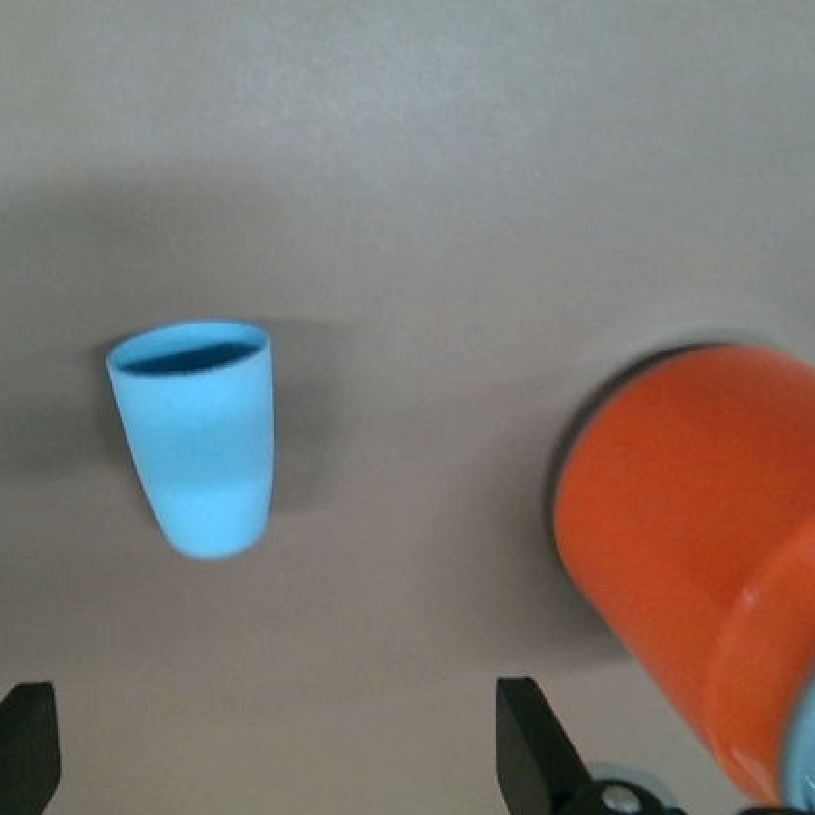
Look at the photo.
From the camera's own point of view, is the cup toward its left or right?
left
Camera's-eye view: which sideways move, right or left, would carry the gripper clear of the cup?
right
